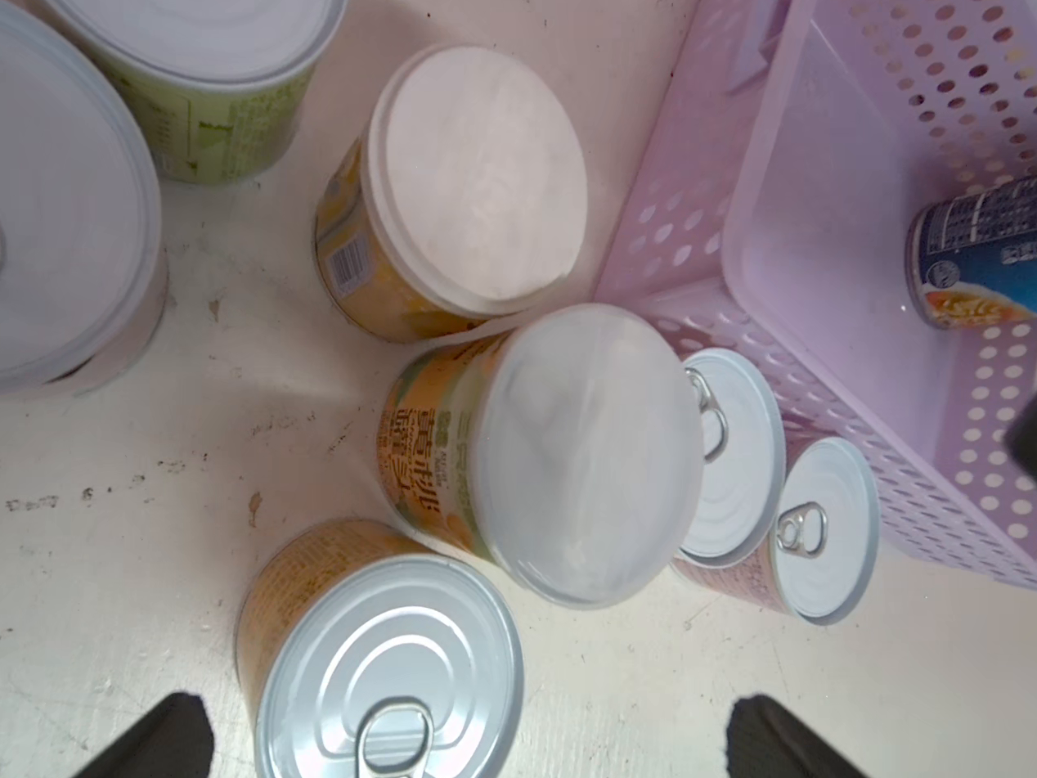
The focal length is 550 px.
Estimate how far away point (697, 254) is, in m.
0.194
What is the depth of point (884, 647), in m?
0.359
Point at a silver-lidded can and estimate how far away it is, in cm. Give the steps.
Position in the image: (379, 658)
Endpoints: (251, 712), (522, 661)
Span in pixels = √((522 − 251)² + (712 − 661)²) = 276 px
Real span ≈ 7.4 cm
Distance = focal length × real span / span in pixels = 550 × 7.4 / 276 = 14.7 cm
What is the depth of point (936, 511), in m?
0.267
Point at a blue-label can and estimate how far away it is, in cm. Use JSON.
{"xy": [1000, 245], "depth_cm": 33.6}
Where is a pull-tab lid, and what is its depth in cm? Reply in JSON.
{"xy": [221, 10], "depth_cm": 12.7}
